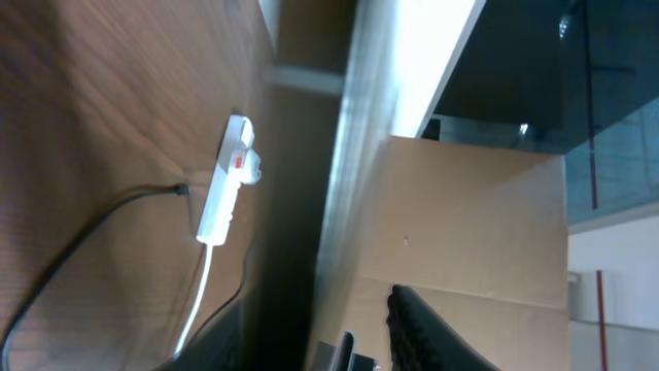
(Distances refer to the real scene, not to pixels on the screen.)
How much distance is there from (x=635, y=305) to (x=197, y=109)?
311.3 cm

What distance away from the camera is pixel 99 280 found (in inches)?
12.26

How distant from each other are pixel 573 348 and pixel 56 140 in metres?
3.201

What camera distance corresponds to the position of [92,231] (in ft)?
0.962

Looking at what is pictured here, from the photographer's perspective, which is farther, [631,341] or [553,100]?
[631,341]

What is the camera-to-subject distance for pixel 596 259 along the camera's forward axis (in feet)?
7.505

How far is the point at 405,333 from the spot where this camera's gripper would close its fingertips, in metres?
0.022

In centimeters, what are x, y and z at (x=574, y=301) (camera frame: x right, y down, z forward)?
(190.0, 90.8, 260.0)

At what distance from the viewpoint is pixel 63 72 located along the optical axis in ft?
0.793

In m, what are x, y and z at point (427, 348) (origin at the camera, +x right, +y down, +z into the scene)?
(0.021, 0.035, 0.072)

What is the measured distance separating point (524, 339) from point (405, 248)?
346 millimetres

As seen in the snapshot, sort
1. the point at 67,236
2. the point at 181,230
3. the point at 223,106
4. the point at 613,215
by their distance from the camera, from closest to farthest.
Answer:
the point at 67,236 < the point at 181,230 < the point at 223,106 < the point at 613,215

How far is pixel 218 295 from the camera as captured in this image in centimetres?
60.8

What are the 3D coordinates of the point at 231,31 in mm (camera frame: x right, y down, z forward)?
(-150, -230, 496)

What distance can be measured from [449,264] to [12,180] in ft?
2.747

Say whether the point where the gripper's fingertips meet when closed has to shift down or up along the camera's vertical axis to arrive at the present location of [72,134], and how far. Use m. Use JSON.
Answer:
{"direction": "up", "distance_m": 0.074}

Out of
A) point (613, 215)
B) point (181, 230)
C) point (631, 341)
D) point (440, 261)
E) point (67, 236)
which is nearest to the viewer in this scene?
point (67, 236)

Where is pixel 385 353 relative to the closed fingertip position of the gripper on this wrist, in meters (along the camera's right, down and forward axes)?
(0.130, 0.372, 0.709)

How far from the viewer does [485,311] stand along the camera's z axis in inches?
32.06

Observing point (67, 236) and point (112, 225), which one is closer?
point (67, 236)

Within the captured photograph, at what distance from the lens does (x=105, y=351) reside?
0.335 metres

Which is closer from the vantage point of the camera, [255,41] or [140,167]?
[140,167]

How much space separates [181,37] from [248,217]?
1.349ft

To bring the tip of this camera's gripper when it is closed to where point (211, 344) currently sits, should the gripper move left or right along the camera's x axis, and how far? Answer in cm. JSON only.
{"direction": "left", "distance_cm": 2.2}

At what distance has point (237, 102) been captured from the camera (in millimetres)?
559

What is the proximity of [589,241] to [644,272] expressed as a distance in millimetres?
512

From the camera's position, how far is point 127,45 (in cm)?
29.7
